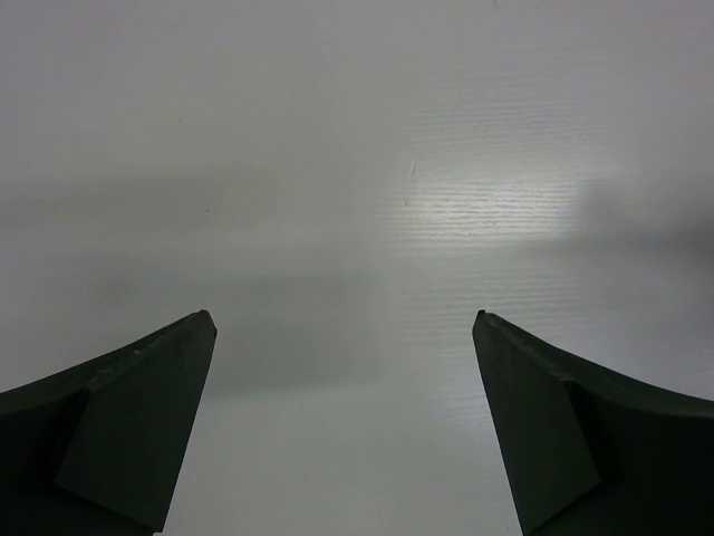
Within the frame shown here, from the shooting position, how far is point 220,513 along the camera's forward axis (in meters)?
0.28

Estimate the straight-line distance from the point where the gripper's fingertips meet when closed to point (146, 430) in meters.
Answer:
0.07

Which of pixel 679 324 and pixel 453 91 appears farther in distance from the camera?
pixel 679 324

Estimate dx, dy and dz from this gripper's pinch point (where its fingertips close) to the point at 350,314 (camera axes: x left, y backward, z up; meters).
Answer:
(0.000, -0.123, -0.010)

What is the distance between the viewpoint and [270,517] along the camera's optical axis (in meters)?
0.28

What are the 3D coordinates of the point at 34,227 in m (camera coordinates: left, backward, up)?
(0.192, -0.254, 0.024)

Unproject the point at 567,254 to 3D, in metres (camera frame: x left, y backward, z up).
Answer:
(-0.130, -0.276, 0.009)

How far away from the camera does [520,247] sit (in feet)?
0.90

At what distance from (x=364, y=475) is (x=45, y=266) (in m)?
0.23

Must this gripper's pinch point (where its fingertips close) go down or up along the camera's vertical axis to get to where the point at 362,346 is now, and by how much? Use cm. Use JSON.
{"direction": "down", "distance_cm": 3.0}

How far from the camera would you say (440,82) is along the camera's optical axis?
0.26 meters

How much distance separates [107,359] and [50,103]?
0.22 meters

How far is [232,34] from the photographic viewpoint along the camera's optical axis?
0.25m

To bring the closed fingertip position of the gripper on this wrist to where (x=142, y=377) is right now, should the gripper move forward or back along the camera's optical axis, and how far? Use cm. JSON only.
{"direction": "back", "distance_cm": 4.6}

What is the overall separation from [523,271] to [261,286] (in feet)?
0.54

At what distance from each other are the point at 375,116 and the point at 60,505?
233 mm

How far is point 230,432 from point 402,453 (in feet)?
0.37

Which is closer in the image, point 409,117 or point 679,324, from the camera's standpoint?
point 409,117

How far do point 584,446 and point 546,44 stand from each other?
25.7 cm

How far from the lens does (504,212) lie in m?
0.27

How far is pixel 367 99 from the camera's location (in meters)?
0.26

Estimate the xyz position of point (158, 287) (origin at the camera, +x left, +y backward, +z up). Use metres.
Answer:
(0.122, -0.262, -0.011)

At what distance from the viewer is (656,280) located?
281 mm

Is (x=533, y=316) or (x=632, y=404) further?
(x=533, y=316)

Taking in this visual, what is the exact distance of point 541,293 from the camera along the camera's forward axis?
0.28m

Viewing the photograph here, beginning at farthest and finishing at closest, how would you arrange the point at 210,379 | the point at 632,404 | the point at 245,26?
the point at 210,379
the point at 245,26
the point at 632,404

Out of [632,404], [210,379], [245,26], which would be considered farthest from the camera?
[210,379]
